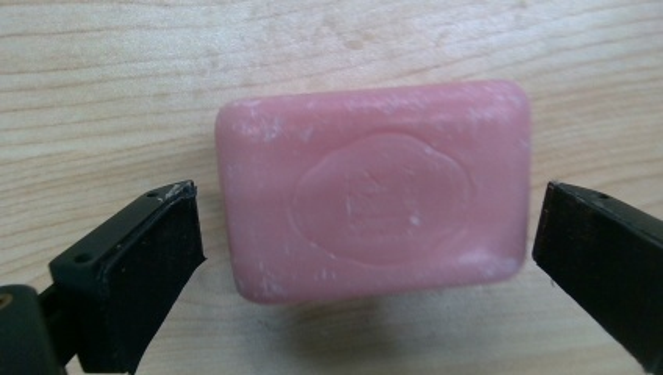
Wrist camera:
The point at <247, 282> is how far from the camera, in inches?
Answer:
About 3.2 inches
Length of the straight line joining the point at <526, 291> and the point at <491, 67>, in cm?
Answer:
About 7.5 centimetres
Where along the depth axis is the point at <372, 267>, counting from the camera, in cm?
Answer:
About 8.2 centimetres
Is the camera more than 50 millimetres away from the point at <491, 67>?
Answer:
Yes
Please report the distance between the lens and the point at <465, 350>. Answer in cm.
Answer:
About 11.8 centimetres
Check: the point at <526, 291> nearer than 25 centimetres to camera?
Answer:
Yes
